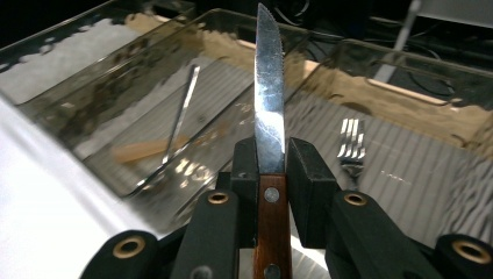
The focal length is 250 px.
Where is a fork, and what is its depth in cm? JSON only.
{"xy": [351, 154], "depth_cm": 26.3}
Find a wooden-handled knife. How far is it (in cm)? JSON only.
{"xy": [272, 249], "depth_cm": 7.8}
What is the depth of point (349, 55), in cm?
28.2
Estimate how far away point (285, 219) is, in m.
0.083
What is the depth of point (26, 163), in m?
0.302
